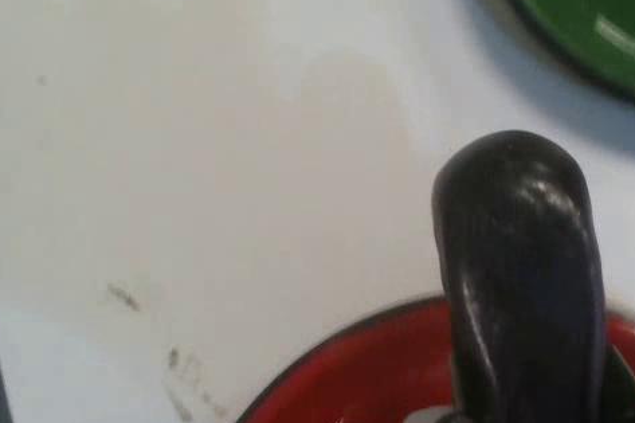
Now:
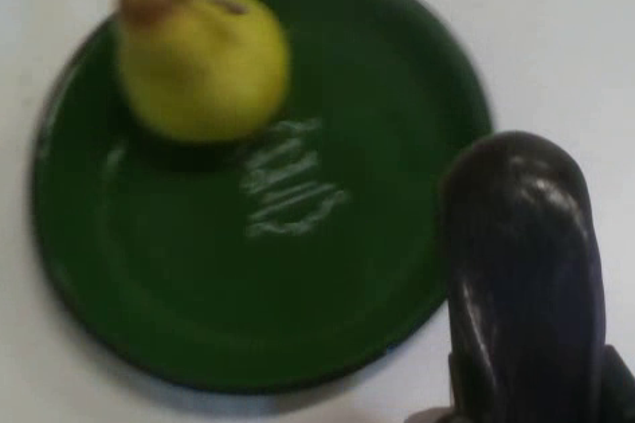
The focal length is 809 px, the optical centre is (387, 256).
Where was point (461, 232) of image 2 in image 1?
moved
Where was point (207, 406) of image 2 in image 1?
out of view
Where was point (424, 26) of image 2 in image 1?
out of view
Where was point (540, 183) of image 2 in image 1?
moved
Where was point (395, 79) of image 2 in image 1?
out of view
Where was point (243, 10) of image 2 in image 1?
out of view
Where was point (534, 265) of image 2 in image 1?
moved
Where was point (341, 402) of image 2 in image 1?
out of view
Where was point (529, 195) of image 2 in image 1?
moved
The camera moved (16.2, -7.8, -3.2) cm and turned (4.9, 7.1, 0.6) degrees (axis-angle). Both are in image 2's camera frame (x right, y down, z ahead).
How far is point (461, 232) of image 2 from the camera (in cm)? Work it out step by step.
Same point in image 1: it moved, so can't triangulate
Estimated depth ≈ 16.5 cm
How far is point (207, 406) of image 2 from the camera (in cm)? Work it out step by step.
Same point in image 1: out of view, so can't triangulate
Estimated depth ≈ 38.0 cm
